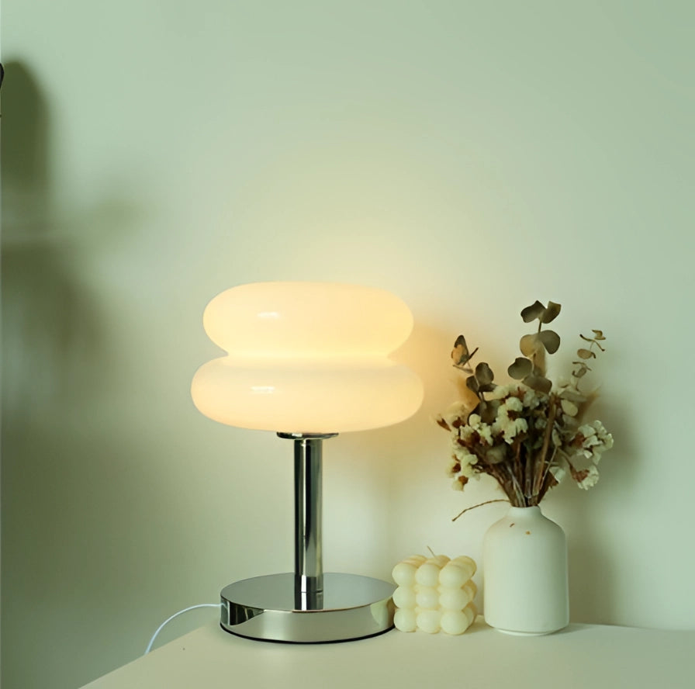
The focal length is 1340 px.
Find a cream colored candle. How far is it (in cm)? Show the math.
Pixel: (434, 594)
Opposite edges: (393, 600), (476, 589)
Span in the image = sqrt((476 - 393)^2 + (600 - 589)^2) = 84 px
True span ≈ 6.5 cm
Distance = focal length * true span / span in the image = 1340 * 6.5 / 84 = 103.7 cm
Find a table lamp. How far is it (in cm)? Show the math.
Pixel: (306, 403)
Opposite edges: (306, 282), (309, 639)
Span in the image = sqrt((309 - 306)^2 + (639 - 282)^2) = 357 px
True span ≈ 27.3 cm
Distance = focal length * true span / span in the image = 1340 * 27.3 / 357 = 102.5 cm
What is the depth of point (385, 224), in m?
1.162
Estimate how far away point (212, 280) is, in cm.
122.2
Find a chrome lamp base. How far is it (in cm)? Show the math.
Pixel: (309, 582)
Opposite edges: (307, 642), (309, 434)
Span in the image = sqrt((309 - 307)^2 + (642 - 434)^2) = 208 px
True span ≈ 16.3 cm
Distance = focal length * true span / span in the image = 1340 * 16.3 / 208 = 105.0 cm
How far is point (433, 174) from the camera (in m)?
1.147
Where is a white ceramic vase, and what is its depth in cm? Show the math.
Pixel: (526, 573)
Opposite edges: (523, 508), (529, 634)
Span in the image = sqrt((529 - 523)^2 + (634 - 508)^2) = 126 px
True span ≈ 9.5 cm
Distance = focal length * true span / span in the image = 1340 * 9.5 / 126 = 101.0 cm
